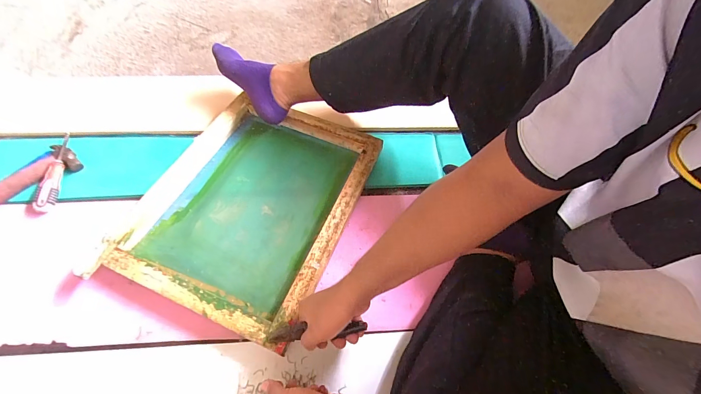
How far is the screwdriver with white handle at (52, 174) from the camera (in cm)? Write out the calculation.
Edge pixels: (68, 132), (40, 213)
Actual size ≈ 17.4 cm
Size in pixels = sqrt((68 - 40)^2 + (213 - 132)^2) = 86 px
Focal length ≈ 310 px
Distance from the camera = focal length * actual size / size in pixels = 310 * 17.4 / 86 = 62.7 cm
